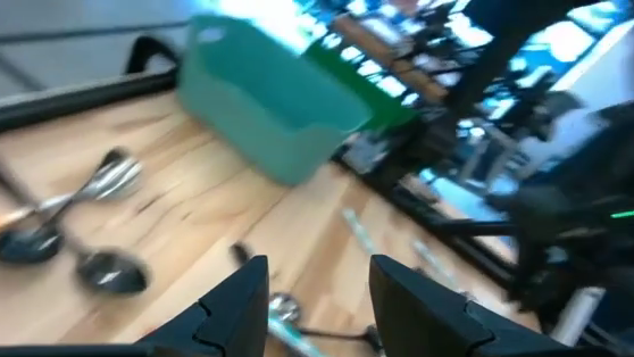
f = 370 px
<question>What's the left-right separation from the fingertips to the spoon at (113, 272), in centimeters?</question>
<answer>15.0 cm to the left.</answer>
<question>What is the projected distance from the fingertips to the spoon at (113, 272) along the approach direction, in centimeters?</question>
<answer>16.2 cm.</answer>
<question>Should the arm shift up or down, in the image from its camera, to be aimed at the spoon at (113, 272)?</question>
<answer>Down.</answer>
